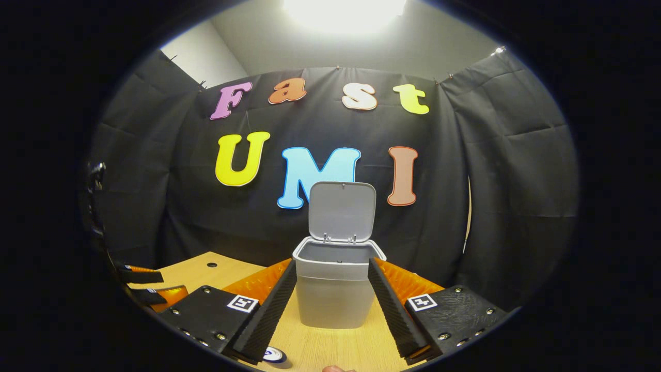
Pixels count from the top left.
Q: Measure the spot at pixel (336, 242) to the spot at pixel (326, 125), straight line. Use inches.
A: 22.5 inches
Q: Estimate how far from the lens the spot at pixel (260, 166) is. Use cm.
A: 68.6 centimetres
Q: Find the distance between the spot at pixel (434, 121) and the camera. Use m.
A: 0.670 metres
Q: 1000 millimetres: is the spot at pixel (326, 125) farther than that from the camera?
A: no
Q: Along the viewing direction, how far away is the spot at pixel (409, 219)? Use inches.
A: 27.3 inches
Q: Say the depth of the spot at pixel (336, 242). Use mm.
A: 471 millimetres
